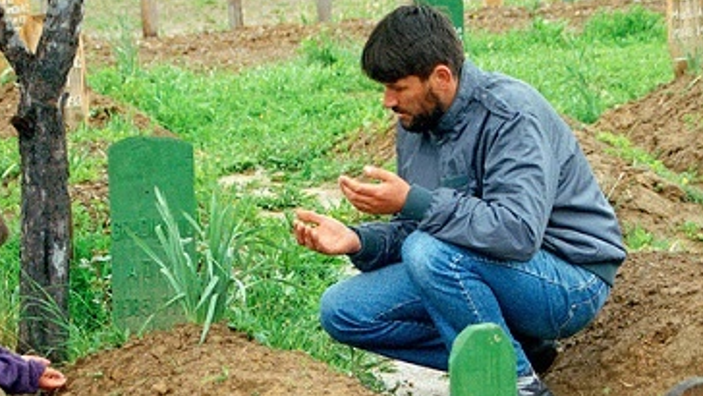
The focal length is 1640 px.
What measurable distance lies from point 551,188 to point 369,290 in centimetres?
76

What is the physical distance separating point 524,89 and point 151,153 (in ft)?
4.35

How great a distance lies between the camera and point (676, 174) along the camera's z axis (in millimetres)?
10511

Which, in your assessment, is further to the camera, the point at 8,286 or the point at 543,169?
the point at 8,286

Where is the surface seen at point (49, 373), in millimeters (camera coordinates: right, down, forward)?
(-1052, 612, 5658)

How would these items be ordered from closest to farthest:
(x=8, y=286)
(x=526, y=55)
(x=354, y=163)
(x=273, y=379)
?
1. (x=273, y=379)
2. (x=8, y=286)
3. (x=354, y=163)
4. (x=526, y=55)

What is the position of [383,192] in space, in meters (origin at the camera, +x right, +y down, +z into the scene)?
(0.10, -0.02, 5.42)

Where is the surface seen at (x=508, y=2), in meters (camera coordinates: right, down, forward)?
(1.93, -2.40, 20.32)

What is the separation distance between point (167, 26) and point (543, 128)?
16464 mm

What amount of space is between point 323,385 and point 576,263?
107cm

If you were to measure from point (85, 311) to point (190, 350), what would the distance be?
36.0 inches

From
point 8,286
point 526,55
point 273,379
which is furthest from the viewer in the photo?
point 526,55

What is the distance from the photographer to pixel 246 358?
17.9 ft

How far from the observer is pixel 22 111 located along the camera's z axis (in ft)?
19.8

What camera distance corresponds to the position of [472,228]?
542 cm

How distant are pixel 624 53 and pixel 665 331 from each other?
9240 mm

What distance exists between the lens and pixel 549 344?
615cm

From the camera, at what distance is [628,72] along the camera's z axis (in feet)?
45.6

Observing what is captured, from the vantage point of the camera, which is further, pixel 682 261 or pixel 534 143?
pixel 682 261

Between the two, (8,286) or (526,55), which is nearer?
(8,286)

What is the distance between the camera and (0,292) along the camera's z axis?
6540mm

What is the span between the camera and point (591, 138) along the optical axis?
32.9 ft

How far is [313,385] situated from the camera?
17.1ft
